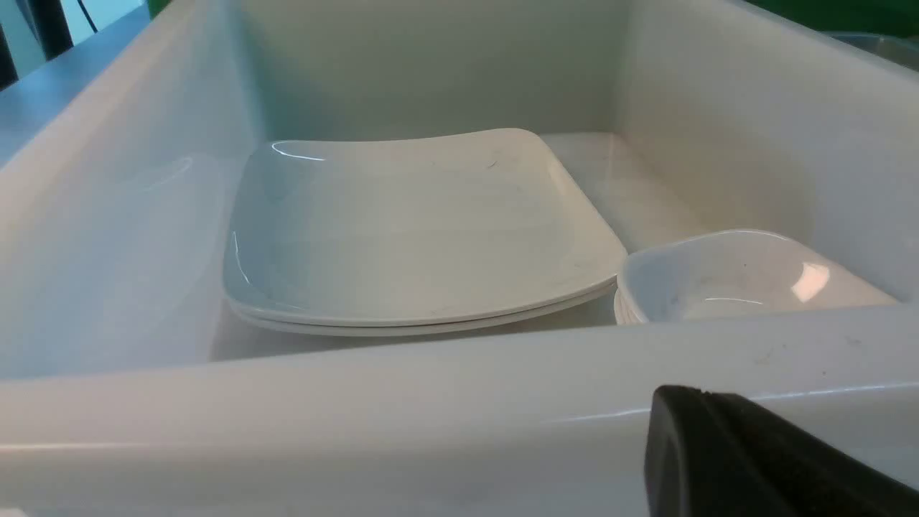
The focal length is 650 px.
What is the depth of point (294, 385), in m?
0.136
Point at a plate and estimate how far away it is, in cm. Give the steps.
Location: (428, 230)
Edges: (228, 240), (603, 219)
Apparent span = √((603 − 228)² + (240 − 219)²) = 376 px
Real span ≈ 23.3 cm
Distance from the camera = focal length × real span ÷ apparent span = 650 × 23.3 ÷ 376 = 40.3 cm
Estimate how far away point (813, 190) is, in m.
0.365
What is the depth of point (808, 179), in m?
0.368
